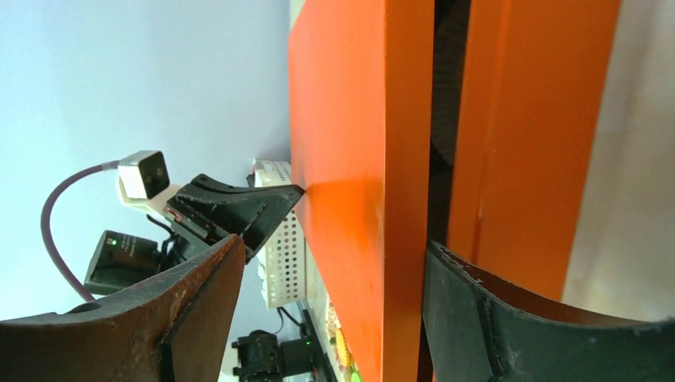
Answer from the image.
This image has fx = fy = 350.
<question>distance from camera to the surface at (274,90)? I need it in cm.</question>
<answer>About 78.8 centimetres.</answer>
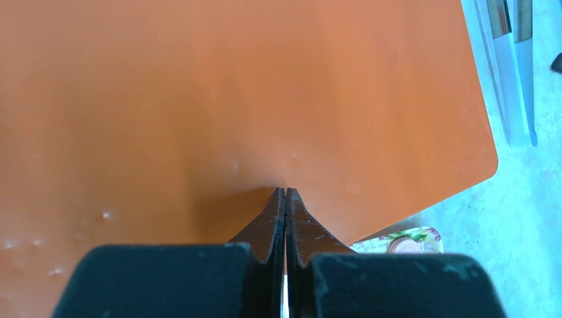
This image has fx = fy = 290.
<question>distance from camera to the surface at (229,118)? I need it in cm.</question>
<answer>About 14.4 centimetres.</answer>
